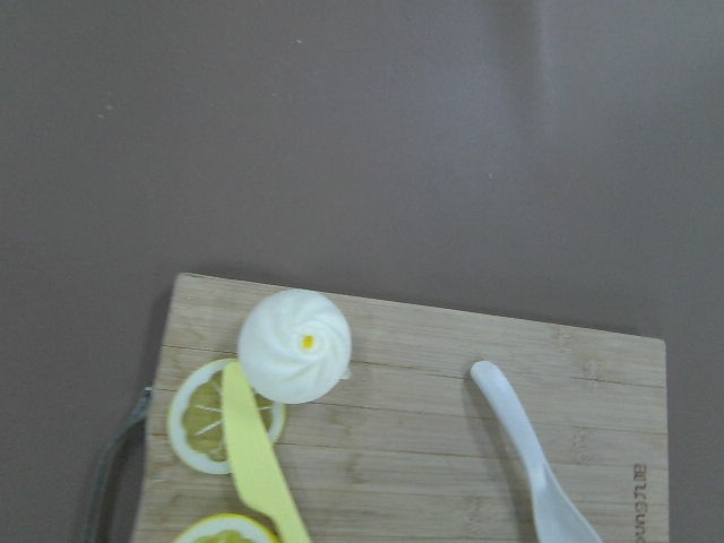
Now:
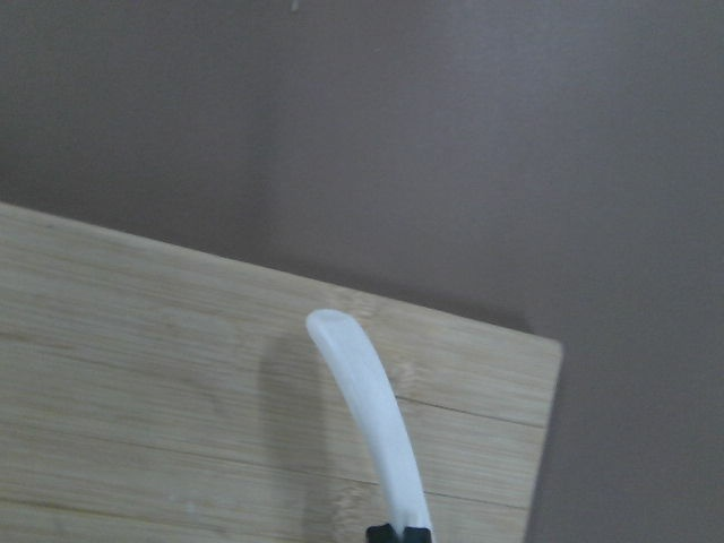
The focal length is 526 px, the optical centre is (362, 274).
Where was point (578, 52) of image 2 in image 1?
[591, 93]
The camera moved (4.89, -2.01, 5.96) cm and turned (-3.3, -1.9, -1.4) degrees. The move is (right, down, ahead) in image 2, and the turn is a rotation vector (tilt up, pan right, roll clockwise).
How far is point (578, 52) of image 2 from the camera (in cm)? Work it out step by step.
Same point in image 1: (591, 93)
Lens distortion: small
Without the rotation = (591, 93) rotated by (3.3, 1.9, 1.4) degrees = (622, 61)
Disparity in x = 622 - 578 = 44 px
Pixels from centre = 622 - 362 = 260 px
Depth = (focal length × move right - pixels from centre × move ahead) / disparity = (526 × 4.89 - 260 × 5.96) / 44 = (2572.14 - 1549.6) / 44 = 1022.54 / 44 = 23.2 cm
